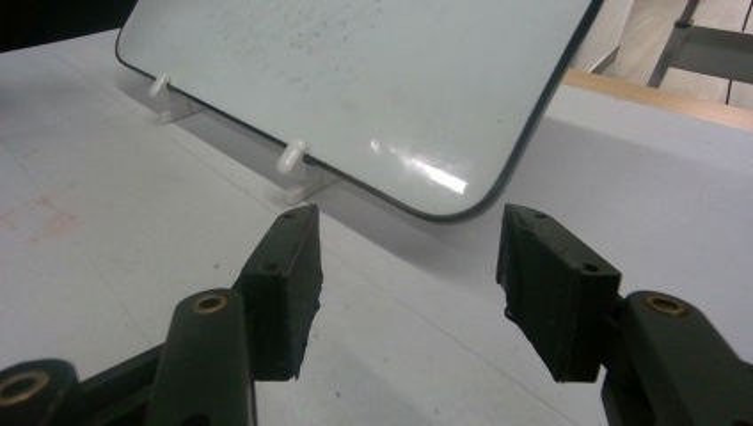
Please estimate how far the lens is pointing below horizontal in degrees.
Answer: approximately 42°
